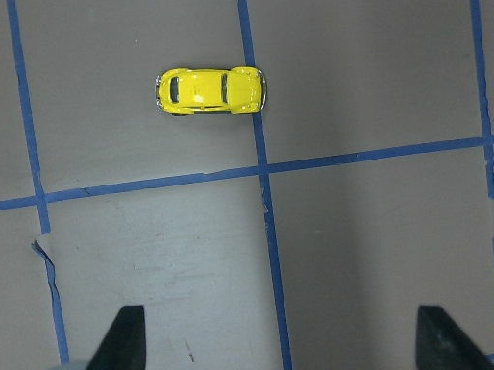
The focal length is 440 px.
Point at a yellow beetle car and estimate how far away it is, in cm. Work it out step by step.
Pixel: (185, 91)
Edge pixels: (155, 92), (265, 89)
Size in pixels = sqrt((265 - 155)^2 + (92 - 89)^2) = 110 px
True size: about 11.4 cm
Distance from the camera = focal length * true size / size in pixels = 440 * 11.4 / 110 = 45.6 cm
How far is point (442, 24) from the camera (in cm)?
46.9
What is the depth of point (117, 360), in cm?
11.6
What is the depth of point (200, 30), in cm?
47.1
